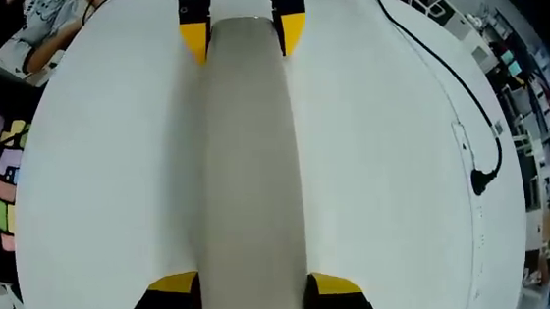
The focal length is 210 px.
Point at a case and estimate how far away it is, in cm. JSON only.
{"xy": [247, 163], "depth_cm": 10.2}
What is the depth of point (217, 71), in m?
0.116
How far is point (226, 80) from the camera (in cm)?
11.3
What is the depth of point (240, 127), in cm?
10.6
